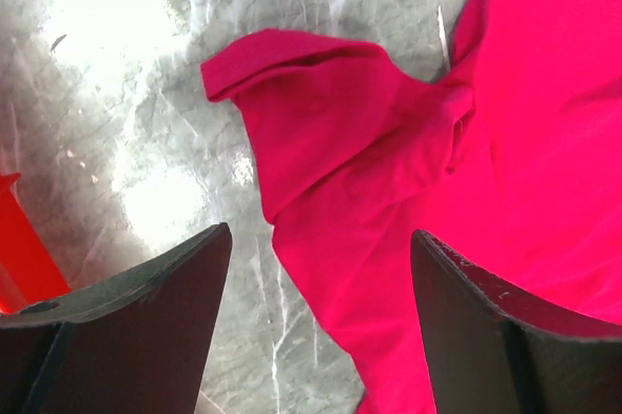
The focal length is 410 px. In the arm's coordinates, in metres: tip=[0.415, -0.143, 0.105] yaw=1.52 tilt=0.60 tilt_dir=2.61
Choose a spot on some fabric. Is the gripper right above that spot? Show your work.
Fabric: pixel (532, 159)
Where the gripper would land: (288, 183)
Offset right in the picture ≈ 0.165 m
Offset up in the picture ≈ -0.006 m, after correcting for the viewing angle (in raw pixels, the point is above the landing spot)
Picture right, in the arm's axes = (cos(yaw), sin(yaw)) = (cos(1.52), sin(1.52)) = (0.051, 0.999)
Picture up, in the arm's axes = (-sin(yaw), cos(yaw)) = (-0.999, 0.051)
Move = offset right × picture right + offset up × picture up = 0.165 × (0.051, 0.999) + (-0.006) × (-0.999, 0.051) = (0.014, 0.165) m
New position = tip + move = (0.415, -0.143) + (0.014, 0.165) = (0.429, 0.022) m
Distance to move = √(0.014² + 0.165²) = 0.166 m
Lined up (within 0.02 m)? 0.166 ≥ 0.02, so no
